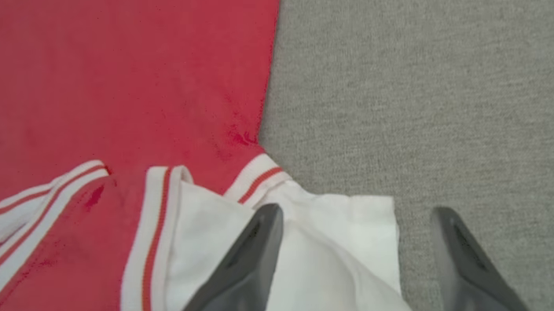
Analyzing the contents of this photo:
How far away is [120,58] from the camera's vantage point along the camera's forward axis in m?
0.254

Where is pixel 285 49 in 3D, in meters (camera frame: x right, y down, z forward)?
(0.005, -0.056, 0.210)

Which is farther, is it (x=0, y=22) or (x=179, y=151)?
(x=0, y=22)

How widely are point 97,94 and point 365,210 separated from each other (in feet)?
0.585

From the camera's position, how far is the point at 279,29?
22.1 cm

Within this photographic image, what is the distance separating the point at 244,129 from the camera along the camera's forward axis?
18.3 cm

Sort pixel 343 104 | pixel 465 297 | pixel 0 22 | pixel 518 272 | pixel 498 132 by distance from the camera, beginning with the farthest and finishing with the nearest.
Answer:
pixel 0 22 → pixel 343 104 → pixel 498 132 → pixel 518 272 → pixel 465 297

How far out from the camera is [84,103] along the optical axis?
244mm

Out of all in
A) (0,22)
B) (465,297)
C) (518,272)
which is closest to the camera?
(465,297)

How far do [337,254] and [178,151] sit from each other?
100 mm

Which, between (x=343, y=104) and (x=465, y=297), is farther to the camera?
(x=343, y=104)

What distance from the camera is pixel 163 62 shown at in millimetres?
235

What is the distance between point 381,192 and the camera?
0.150 metres

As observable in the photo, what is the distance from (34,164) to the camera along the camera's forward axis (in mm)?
232

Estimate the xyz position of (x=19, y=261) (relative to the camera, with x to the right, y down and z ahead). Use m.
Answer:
(-0.114, 0.048, 0.187)

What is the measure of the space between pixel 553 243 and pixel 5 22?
0.411 meters

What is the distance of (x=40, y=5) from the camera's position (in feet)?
1.109

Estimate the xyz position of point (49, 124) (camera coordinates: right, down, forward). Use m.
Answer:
(-0.130, -0.017, 0.246)

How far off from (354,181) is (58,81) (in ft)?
0.682

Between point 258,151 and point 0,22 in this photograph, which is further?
point 0,22

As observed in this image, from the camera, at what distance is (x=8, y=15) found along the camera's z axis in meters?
0.356

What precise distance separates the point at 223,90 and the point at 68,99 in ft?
0.355

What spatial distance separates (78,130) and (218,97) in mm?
88
